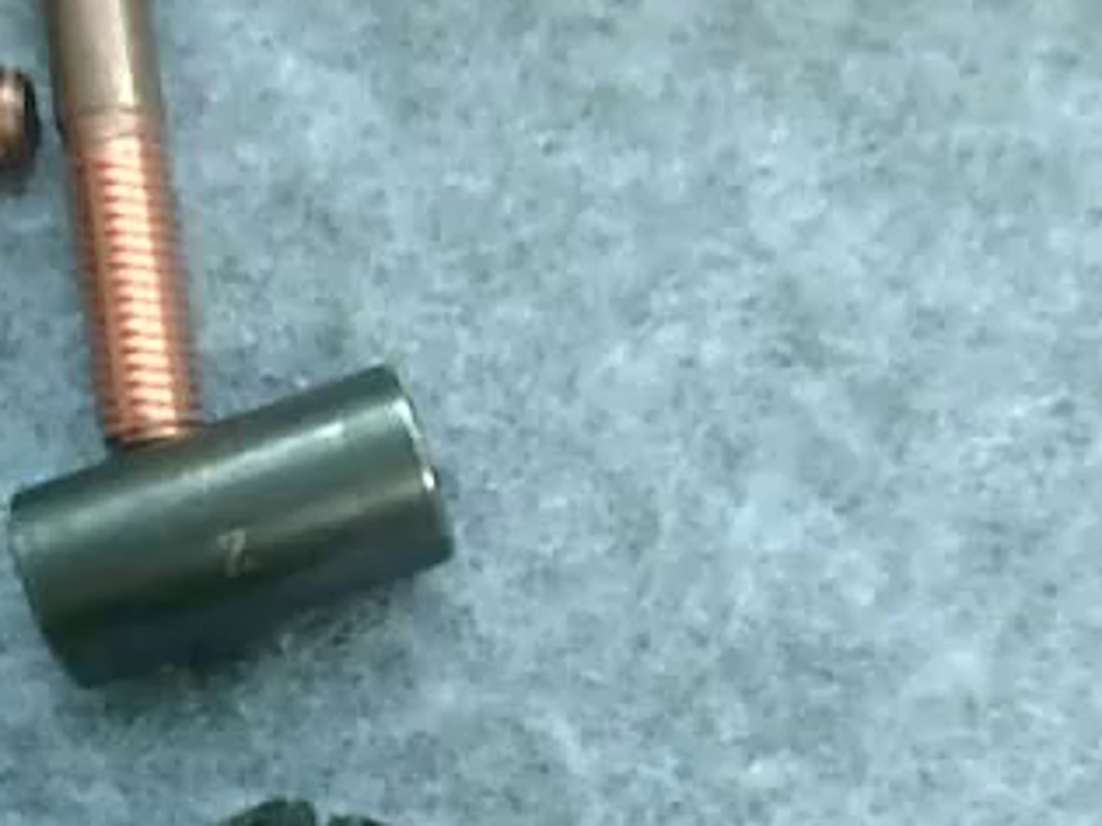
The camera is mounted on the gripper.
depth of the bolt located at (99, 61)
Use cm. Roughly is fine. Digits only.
14
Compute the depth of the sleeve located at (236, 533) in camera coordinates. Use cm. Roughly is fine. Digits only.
13
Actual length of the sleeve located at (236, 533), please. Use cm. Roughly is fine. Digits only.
3
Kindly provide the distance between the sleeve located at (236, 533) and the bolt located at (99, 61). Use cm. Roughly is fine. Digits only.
5
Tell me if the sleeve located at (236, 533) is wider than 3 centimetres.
No
